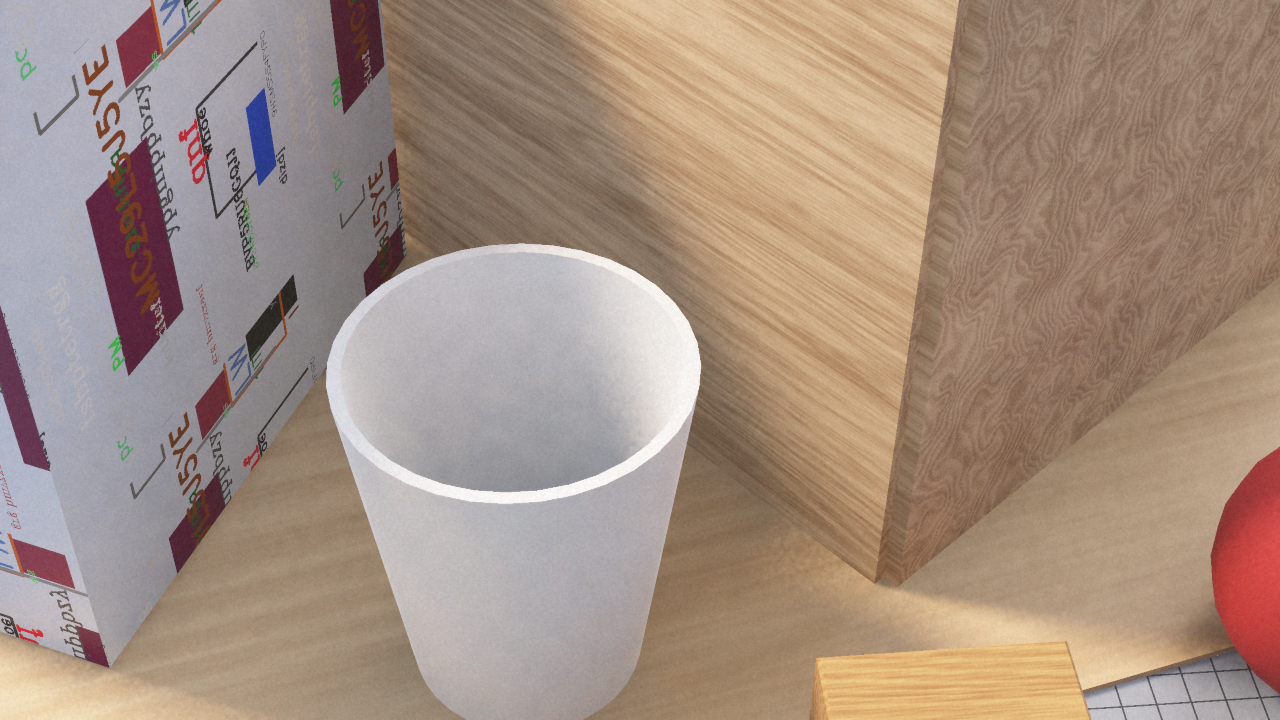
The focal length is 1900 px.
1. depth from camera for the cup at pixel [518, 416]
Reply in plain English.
46.6 cm, roughly.
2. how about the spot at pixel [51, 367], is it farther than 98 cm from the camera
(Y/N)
N
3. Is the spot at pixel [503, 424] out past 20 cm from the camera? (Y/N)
Y
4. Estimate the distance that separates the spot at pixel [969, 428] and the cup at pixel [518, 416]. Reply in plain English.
The distance is about 11.1 cm.
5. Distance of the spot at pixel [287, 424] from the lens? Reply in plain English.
It's about 53.0 cm away.
